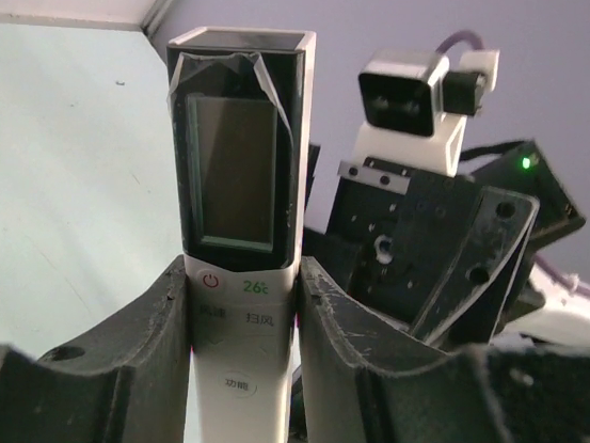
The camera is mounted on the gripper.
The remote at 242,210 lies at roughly 10.9 cm from the camera.
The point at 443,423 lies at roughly 4.6 cm from the camera.
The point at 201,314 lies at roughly 12.5 cm from the camera.
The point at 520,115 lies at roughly 72.1 cm from the camera.
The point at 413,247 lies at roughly 25.3 cm from the camera.
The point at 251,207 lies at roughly 10.8 cm from the camera.
